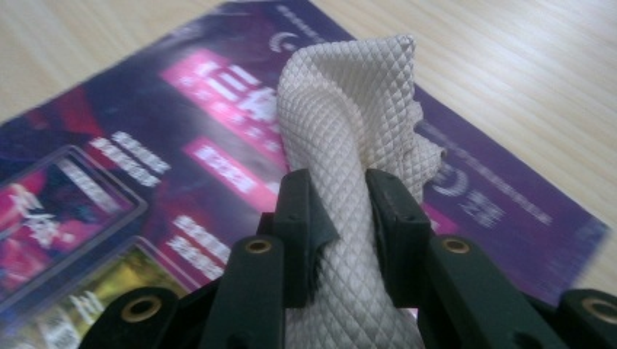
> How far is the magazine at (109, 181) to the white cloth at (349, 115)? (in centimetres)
9.0 cm
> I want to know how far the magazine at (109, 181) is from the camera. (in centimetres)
11.5 cm
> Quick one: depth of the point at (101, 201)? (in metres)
0.112 m
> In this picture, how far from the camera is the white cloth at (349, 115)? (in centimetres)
10.5 cm
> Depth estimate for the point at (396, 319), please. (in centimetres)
7.0 cm
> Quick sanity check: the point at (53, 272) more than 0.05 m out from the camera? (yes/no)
Yes
